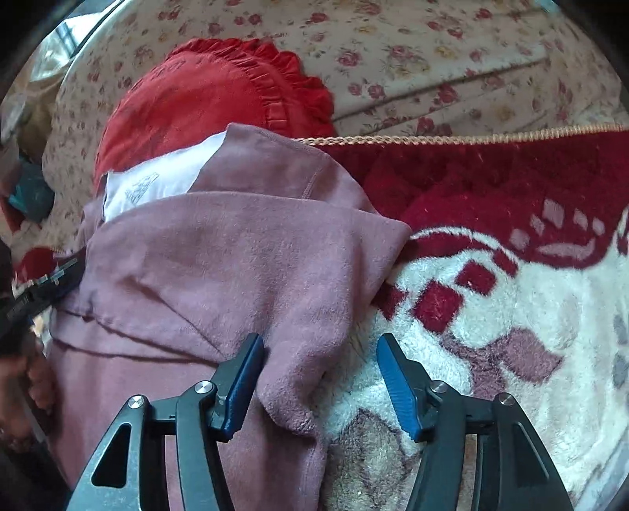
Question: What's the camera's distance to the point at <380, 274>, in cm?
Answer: 13.4

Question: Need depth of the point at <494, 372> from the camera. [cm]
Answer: 8.8

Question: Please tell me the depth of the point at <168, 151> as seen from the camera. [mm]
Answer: 180

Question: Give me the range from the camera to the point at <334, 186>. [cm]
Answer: 16.5

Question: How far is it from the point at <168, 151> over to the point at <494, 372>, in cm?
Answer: 29.8

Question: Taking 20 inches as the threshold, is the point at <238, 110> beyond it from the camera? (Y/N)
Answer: N

